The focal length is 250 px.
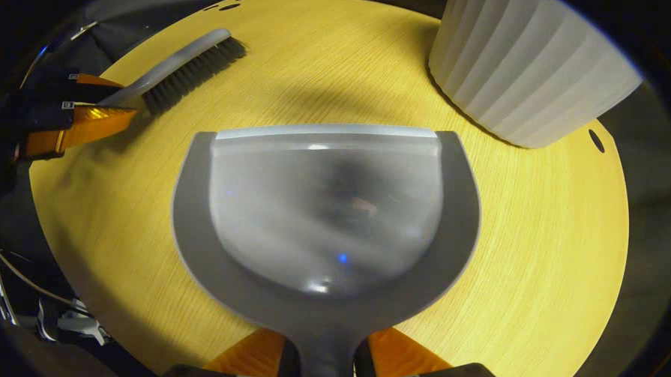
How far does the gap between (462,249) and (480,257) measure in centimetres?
5.8

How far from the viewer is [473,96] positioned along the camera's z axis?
0.192m

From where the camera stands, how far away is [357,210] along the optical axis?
16.6 centimetres

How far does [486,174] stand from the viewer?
0.647 ft

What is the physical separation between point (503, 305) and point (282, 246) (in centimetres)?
19.9

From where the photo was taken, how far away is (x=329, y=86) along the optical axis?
0.233 metres

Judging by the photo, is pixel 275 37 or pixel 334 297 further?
pixel 275 37

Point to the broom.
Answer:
(188, 67)

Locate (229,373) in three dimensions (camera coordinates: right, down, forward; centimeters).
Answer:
(-4.3, 8.3, 6.1)

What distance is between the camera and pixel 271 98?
0.225m

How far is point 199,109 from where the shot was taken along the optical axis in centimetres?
22.3

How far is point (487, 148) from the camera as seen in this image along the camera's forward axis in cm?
21.0

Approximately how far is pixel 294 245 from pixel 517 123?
23.6cm

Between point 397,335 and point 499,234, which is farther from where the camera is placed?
point 499,234

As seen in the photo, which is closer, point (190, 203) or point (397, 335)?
point (397, 335)

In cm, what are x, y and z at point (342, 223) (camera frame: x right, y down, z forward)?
(0.5, 2.7, 16.2)

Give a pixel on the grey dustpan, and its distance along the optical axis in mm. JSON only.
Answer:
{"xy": [325, 210], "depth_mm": 165}

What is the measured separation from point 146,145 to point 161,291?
0.593 ft

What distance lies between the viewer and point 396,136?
173 millimetres
